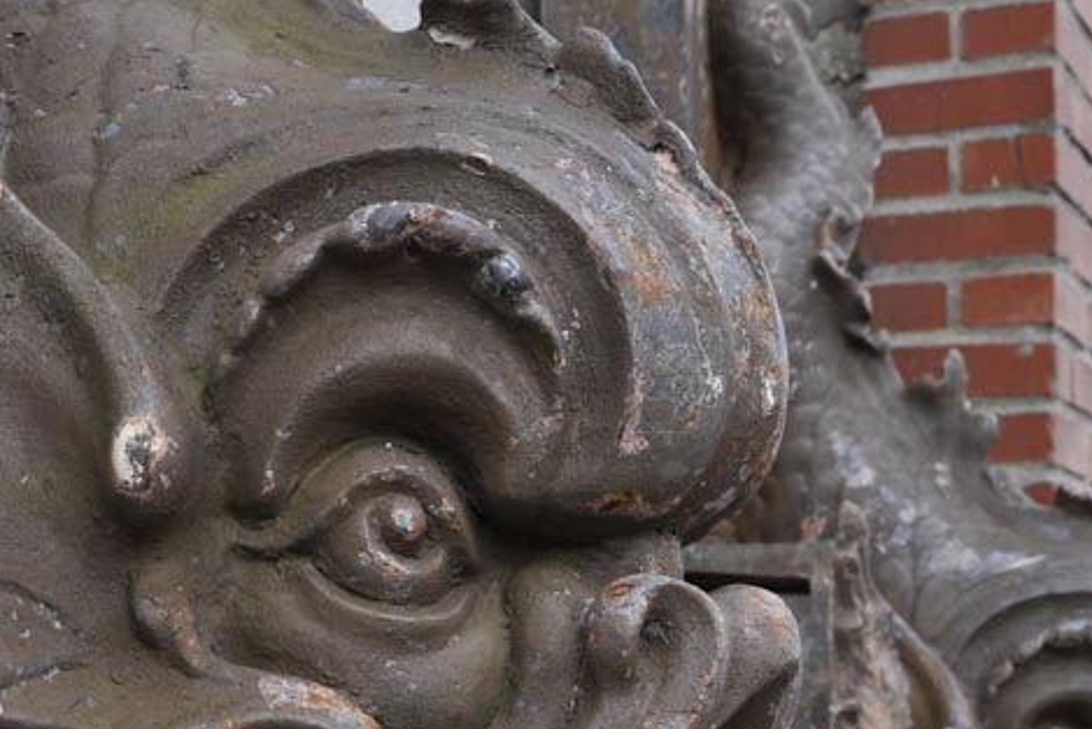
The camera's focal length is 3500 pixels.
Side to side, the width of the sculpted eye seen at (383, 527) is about 0.3 feet.
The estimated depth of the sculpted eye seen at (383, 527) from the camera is 5.2 feet.
